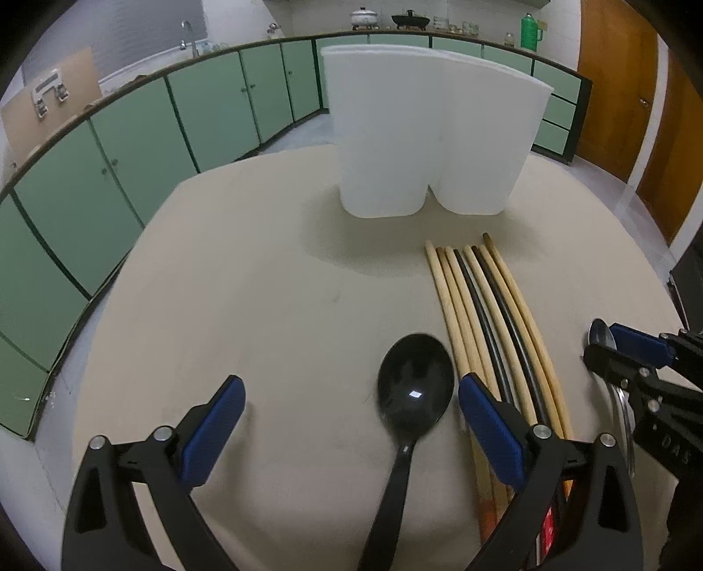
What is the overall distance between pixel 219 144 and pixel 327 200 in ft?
4.856

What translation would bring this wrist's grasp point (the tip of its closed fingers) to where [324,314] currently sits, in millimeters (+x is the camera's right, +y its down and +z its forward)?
(-14, -26, 17)

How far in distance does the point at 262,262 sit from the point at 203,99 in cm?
148.2

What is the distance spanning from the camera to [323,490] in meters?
0.095

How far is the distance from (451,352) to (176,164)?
1.493 meters

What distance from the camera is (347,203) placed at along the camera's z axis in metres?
0.184

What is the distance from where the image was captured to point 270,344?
13.9cm

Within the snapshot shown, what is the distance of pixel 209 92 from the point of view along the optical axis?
3.173 feet

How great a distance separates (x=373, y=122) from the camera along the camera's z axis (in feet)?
0.411

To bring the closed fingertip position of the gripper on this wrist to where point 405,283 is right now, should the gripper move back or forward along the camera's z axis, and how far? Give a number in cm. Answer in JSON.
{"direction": "forward", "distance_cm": 2.6}

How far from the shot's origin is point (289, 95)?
1529 mm

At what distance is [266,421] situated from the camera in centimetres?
11.5

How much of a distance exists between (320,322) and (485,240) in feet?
0.420

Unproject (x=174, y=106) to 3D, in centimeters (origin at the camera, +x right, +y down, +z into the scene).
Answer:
(-87.0, -94.9, 84.7)

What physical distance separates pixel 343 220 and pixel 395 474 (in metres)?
0.166

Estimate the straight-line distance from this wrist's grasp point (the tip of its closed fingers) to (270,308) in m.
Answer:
0.059

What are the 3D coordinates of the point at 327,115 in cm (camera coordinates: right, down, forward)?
(-20.8, -157.7, 192.0)

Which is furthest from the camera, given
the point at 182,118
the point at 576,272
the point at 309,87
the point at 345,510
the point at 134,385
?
the point at 309,87

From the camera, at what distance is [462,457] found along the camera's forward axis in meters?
0.098

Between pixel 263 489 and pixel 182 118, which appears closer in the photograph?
pixel 263 489

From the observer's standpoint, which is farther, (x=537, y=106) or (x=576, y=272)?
(x=576, y=272)

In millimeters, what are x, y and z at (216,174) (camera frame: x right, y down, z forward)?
(-159, -147, 266)

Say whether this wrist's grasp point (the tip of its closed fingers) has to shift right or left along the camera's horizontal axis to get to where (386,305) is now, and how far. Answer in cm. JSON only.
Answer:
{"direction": "right", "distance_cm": 2.0}

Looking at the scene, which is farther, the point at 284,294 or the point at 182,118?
the point at 182,118

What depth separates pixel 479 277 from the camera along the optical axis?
15.3 cm

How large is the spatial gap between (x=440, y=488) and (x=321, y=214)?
193 mm

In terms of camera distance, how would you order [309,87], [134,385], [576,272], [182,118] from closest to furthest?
1. [134,385]
2. [576,272]
3. [182,118]
4. [309,87]
